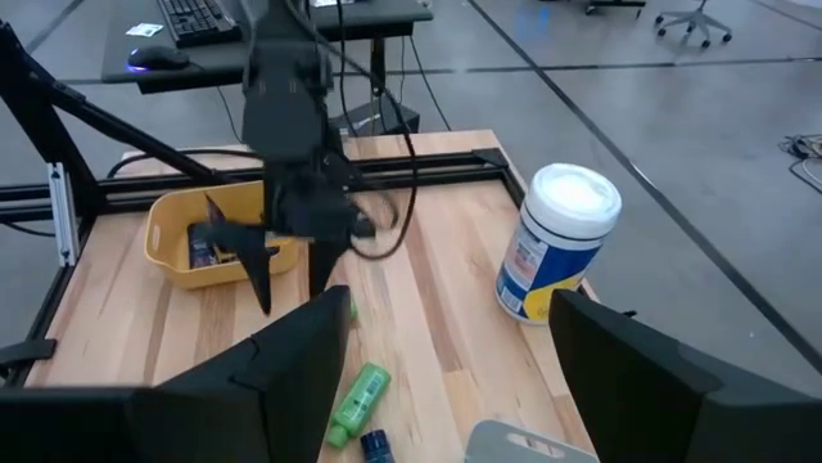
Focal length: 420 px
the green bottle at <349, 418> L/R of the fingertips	left
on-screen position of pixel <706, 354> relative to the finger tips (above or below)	below
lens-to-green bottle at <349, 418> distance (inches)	18.6
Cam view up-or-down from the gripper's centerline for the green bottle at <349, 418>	down
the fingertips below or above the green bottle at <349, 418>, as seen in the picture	above
